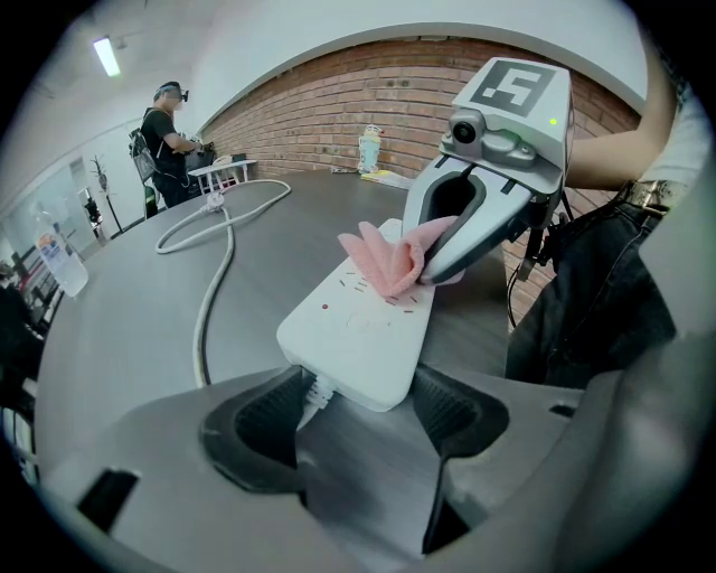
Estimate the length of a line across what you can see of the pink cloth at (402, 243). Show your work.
Physical size ≈ 7.5 cm
Endpoints: (360, 272), (440, 218)
Apparent size = √((440 - 360)² + (272 - 218)²) = 97 px
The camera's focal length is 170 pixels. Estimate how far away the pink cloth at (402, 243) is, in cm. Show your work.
Distance = focal length × physical size / apparent size = 170 × 7.5 / 97 = 13.1 cm
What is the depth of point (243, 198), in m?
0.362
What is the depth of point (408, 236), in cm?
10.1
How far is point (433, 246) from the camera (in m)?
0.115
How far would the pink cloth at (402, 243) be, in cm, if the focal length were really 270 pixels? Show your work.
Distance = focal length × physical size / apparent size = 270 × 7.5 / 97 = 20.9 cm
